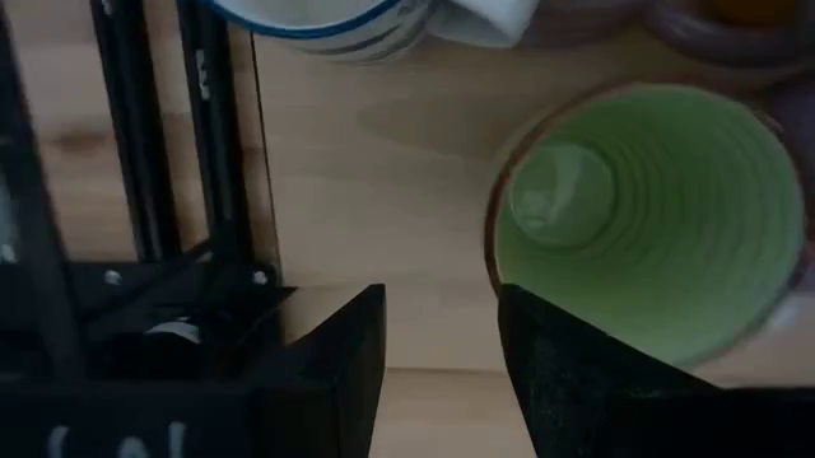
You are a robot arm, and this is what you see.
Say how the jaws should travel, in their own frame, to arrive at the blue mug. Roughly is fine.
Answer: Left: 3 cm / up: 7 cm / forward: 2 cm
